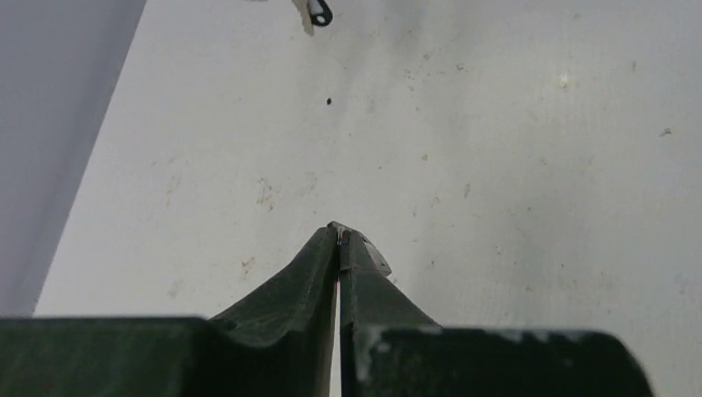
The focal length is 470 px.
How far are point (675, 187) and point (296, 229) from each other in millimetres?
275

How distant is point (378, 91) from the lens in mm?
401

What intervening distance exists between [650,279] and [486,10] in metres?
0.23

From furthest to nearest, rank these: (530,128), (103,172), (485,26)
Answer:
(103,172), (485,26), (530,128)

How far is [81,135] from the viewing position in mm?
676

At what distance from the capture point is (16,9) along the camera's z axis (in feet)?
1.96

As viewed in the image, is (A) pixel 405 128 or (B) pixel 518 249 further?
(A) pixel 405 128

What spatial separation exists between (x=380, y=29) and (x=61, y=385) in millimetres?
427

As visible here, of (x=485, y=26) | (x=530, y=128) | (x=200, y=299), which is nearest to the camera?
(x=530, y=128)

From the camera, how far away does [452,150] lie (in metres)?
0.35

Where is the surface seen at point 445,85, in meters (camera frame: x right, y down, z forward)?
(0.075, -0.090, 0.367)

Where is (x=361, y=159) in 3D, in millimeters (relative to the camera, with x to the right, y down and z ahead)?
(9, -32, 389)

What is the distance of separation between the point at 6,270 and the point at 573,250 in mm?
675

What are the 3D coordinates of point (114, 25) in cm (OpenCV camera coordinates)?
(-36.3, -26.6, 70.8)

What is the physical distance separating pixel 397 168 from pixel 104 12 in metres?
0.58

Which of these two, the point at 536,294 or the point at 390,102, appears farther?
the point at 390,102

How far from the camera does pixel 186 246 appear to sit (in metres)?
0.48

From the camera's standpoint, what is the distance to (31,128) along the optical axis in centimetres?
62.2

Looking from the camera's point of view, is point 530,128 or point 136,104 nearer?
point 530,128

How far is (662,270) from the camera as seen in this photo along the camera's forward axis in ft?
0.83

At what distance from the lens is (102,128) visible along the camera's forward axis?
650 millimetres

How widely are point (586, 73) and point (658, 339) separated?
171 millimetres

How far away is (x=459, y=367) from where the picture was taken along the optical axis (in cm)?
3.2
